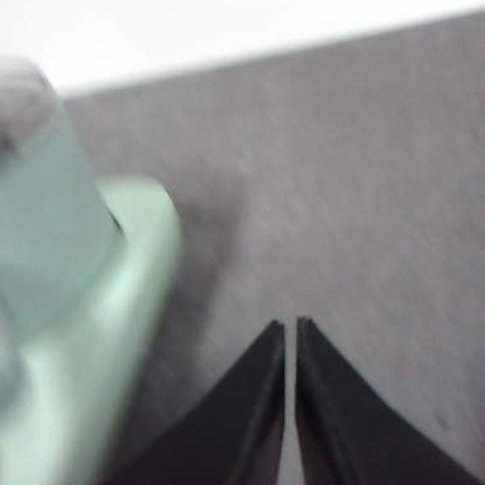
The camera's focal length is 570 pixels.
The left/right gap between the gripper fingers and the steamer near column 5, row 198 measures 12.1 cm to the left.
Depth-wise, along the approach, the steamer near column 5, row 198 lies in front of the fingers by 12.5 cm.
